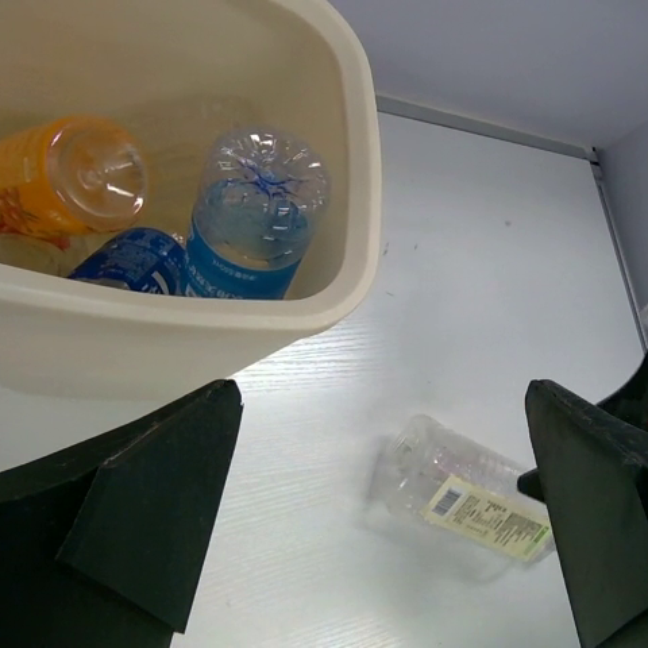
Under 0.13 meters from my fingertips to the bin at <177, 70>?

No.

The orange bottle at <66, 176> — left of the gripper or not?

Yes.

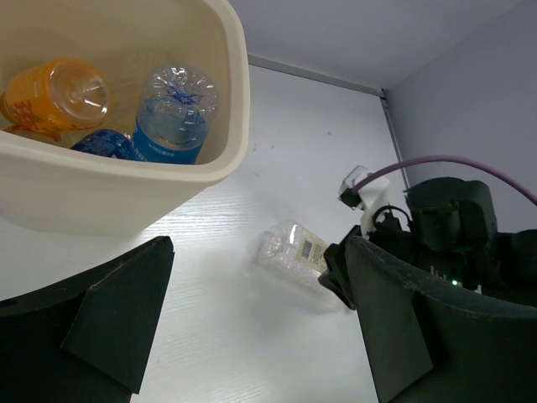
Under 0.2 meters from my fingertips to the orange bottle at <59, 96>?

No.

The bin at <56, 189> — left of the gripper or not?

Yes.

